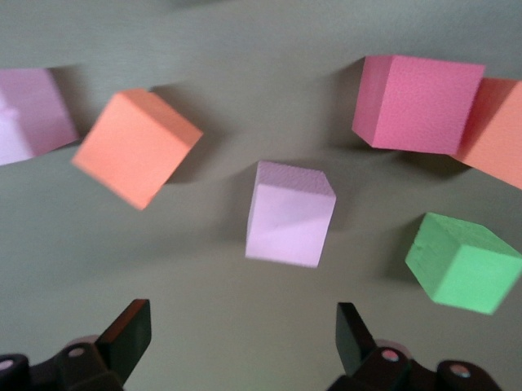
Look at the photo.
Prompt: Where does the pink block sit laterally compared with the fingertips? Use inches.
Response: right by 1.1

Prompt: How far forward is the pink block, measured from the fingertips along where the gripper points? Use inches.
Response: 3.0

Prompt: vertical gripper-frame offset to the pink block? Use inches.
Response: up by 1.8

